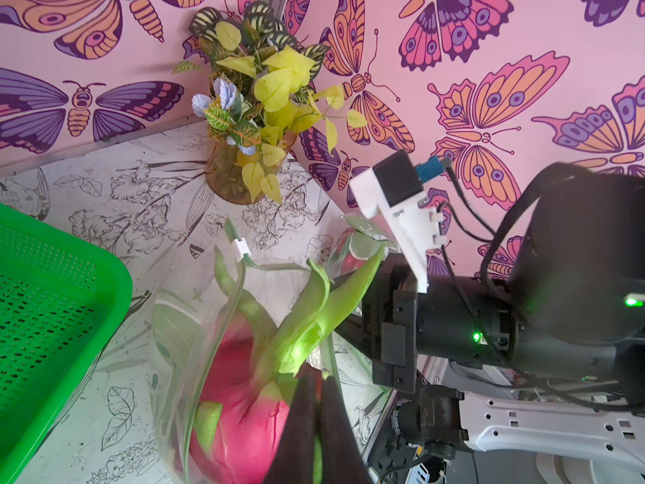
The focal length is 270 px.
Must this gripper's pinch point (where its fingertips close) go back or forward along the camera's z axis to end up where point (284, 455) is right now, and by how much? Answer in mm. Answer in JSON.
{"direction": "back", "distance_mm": 42}

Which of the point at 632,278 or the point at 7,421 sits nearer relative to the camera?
the point at 632,278

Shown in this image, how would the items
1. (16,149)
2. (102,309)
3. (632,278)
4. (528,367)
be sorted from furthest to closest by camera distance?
1. (16,149)
2. (102,309)
3. (528,367)
4. (632,278)

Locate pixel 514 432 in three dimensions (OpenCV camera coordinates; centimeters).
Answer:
(25.3, 23.5, 36.6)

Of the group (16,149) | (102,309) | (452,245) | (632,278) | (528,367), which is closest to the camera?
(632,278)

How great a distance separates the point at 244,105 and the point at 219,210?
0.721 feet

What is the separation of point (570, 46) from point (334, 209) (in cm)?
49.3

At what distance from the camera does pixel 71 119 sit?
469mm

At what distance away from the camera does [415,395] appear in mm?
544

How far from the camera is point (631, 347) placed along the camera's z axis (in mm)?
157

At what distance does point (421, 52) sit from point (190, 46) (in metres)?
0.45

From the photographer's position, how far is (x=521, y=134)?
461 mm

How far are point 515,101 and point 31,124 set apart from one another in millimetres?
790

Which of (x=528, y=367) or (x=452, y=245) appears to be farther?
(x=452, y=245)

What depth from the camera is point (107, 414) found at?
0.35 meters

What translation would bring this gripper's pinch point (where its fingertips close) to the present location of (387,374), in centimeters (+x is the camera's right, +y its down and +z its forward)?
(4.6, 3.6, 9.2)

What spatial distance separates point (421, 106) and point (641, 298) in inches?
19.99

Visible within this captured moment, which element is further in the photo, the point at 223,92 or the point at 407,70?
the point at 407,70

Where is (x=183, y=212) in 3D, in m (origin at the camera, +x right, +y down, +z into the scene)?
(-0.271, -0.054, 0.524)

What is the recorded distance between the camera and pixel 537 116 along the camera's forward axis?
0.44 meters

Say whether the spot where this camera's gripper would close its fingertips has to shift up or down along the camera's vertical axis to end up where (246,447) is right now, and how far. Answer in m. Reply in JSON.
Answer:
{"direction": "down", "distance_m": 0.020}

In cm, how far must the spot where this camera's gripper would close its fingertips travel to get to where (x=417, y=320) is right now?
11.6

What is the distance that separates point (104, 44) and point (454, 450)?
0.63m

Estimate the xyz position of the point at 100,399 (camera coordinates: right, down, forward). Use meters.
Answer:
(-0.292, 0.194, 0.355)

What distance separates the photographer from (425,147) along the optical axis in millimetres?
562

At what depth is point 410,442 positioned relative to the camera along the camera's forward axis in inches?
3.37

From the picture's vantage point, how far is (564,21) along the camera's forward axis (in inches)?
14.78
